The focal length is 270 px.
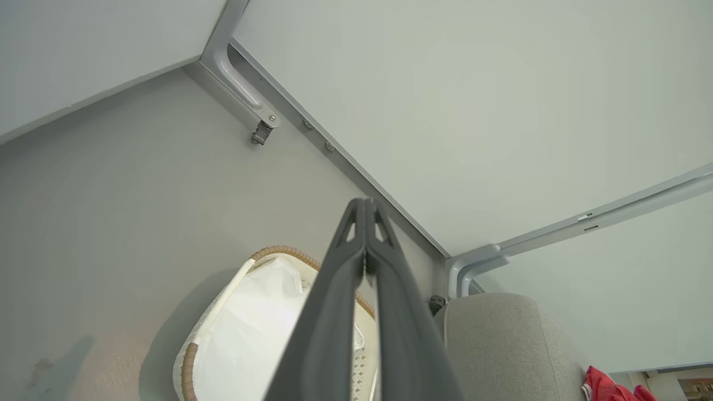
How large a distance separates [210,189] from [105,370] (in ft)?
1.030

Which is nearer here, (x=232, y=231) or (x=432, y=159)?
(x=232, y=231)

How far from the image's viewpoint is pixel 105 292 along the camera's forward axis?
1.174ft

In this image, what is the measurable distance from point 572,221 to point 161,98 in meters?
1.054

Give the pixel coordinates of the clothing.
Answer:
[607,389]

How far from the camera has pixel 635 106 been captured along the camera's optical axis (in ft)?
1.759

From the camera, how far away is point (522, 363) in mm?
510

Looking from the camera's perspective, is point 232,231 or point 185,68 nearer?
point 232,231

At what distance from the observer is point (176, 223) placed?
46.2 cm

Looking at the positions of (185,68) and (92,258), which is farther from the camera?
(185,68)

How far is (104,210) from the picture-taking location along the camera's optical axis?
1.303ft

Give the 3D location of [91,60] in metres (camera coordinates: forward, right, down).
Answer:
(0.323, -0.336, -0.164)

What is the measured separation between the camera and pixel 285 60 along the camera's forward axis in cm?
65.4

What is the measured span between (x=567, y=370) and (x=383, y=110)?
0.663 meters

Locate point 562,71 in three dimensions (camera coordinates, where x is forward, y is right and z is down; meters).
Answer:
(0.531, 0.407, -0.239)

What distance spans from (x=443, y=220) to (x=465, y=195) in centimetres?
11.7

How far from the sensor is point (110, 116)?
1.508 ft

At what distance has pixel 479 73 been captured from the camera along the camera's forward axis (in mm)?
571
